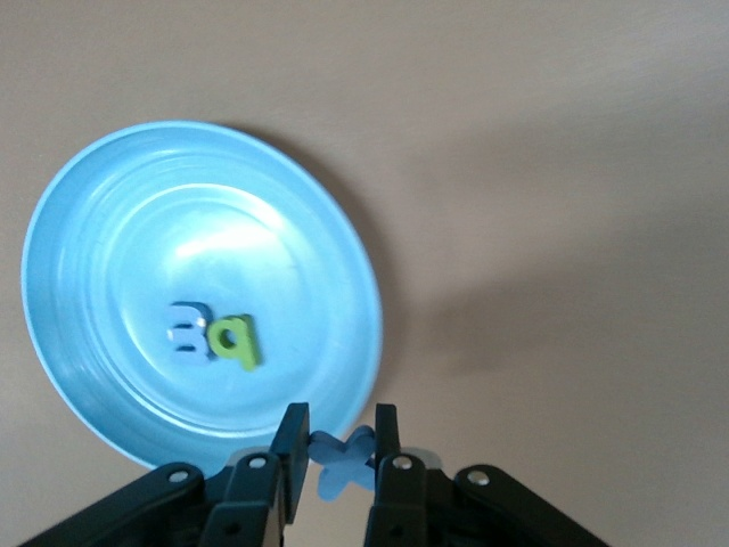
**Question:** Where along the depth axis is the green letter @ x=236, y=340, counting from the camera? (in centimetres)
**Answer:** around 25.1cm

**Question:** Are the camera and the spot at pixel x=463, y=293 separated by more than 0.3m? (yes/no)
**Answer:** no

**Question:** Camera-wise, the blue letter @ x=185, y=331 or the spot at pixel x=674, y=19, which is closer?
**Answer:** the spot at pixel x=674, y=19

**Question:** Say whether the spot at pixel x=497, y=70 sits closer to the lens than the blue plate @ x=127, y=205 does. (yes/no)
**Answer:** yes

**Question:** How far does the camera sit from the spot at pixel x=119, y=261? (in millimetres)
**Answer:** around 255mm

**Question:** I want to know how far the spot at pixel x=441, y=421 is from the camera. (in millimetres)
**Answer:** around 253mm

